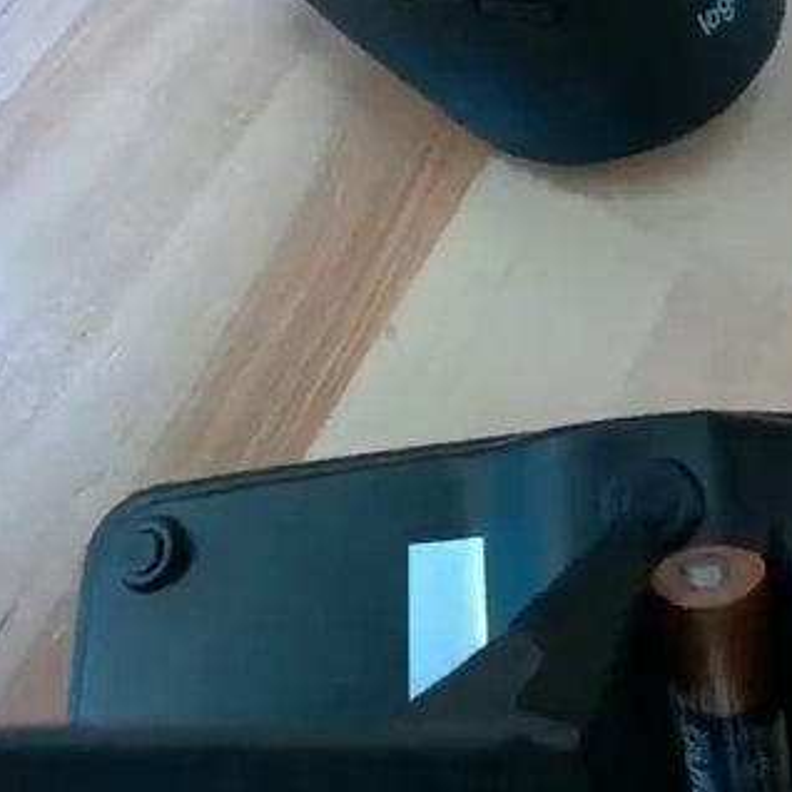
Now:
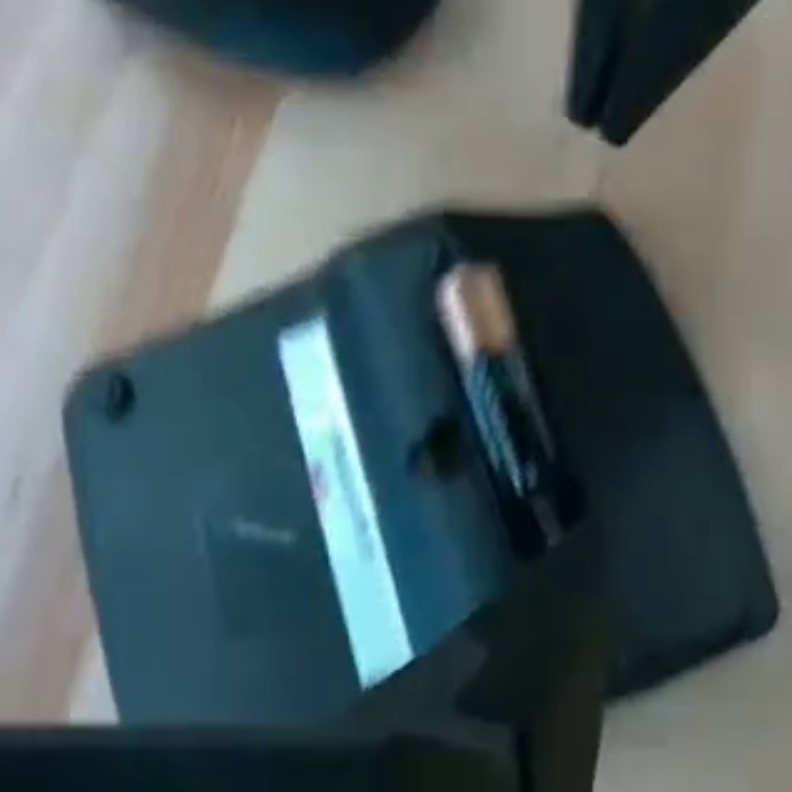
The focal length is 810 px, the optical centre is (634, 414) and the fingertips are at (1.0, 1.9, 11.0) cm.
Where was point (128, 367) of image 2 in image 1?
[187, 508]
